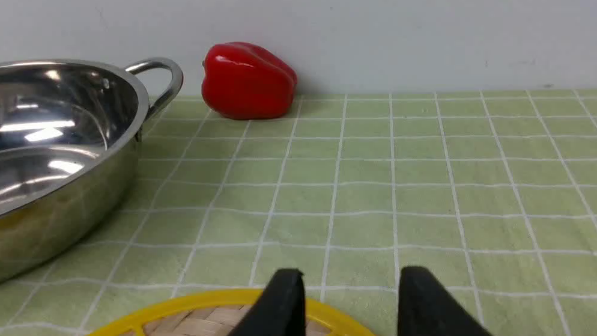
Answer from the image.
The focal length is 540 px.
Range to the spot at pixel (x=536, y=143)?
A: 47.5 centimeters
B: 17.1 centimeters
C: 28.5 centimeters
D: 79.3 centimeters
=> A
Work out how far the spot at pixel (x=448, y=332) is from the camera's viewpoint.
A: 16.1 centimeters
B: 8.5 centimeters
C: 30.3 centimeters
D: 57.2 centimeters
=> B
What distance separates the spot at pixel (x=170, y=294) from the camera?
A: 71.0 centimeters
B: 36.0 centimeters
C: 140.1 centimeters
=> B
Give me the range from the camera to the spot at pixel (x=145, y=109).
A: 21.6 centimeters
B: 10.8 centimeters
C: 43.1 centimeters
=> C
